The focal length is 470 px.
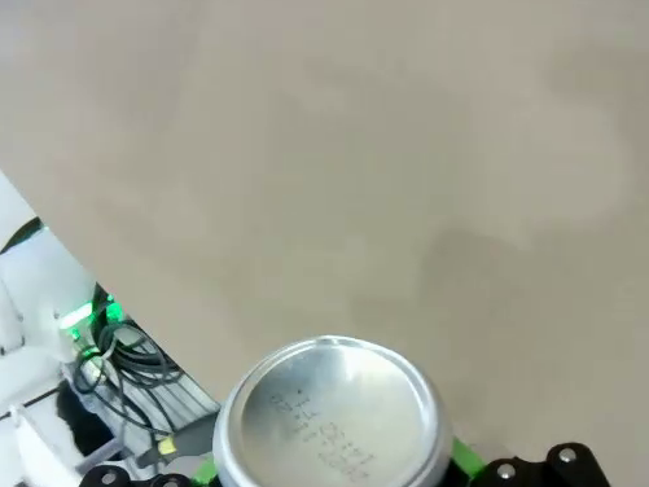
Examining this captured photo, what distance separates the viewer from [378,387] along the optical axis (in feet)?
0.37

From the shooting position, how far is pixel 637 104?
4.92 inches

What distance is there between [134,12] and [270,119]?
11.2 centimetres

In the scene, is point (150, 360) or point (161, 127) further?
point (150, 360)

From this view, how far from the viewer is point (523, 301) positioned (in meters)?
0.17

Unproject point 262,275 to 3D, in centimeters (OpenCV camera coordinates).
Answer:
(-3.1, 1.6, 23.2)

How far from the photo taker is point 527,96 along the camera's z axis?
5.69 inches

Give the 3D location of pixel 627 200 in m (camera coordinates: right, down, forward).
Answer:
(0.101, -0.016, 0.135)

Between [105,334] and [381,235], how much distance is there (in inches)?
16.77

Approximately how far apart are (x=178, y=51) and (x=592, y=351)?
0.23m

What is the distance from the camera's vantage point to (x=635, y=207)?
0.13 meters

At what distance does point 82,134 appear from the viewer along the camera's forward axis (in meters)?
0.28

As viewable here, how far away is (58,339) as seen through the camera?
0.47 meters

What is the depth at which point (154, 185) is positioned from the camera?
257 mm

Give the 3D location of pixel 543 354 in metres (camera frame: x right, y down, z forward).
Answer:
(0.085, 0.042, 0.166)

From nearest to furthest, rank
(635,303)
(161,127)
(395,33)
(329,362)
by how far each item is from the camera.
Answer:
1. (329,362)
2. (635,303)
3. (395,33)
4. (161,127)

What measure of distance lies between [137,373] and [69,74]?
1.153 ft

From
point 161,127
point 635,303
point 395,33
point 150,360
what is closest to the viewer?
point 635,303

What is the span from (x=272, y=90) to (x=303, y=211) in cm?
5.5

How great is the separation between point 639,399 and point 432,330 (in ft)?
0.30

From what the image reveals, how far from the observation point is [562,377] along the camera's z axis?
0.538 feet

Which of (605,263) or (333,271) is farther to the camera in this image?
(333,271)

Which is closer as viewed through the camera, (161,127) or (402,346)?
(402,346)
